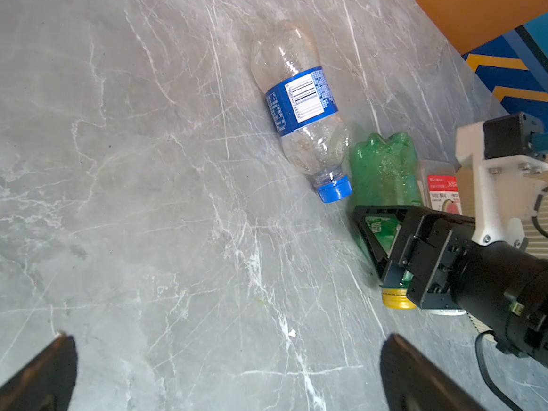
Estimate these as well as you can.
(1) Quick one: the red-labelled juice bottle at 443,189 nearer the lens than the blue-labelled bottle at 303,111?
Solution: No
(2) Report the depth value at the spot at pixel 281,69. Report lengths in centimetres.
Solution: 30.5 cm
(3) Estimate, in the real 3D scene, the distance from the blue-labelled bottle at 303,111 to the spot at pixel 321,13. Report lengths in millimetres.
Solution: 185 mm
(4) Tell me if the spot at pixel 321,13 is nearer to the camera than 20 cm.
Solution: No
